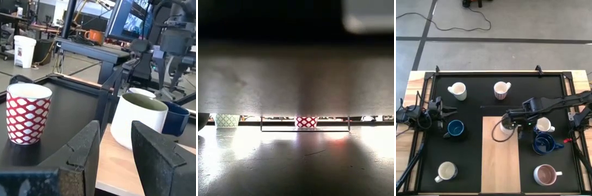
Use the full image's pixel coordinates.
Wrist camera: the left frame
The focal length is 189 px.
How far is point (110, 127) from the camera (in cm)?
42.3
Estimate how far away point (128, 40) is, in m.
1.177
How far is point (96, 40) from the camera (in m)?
1.352
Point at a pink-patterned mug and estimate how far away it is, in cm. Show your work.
Pixel: (28, 112)
Edges: (19, 144), (31, 83)
Span in the image = √((31 - 19)² + (144 - 83)²) = 62 px
Physical span ≈ 12.6 cm
Distance from the camera = focal length × physical span / span in the image = 189 × 12.6 / 62 = 38.4 cm
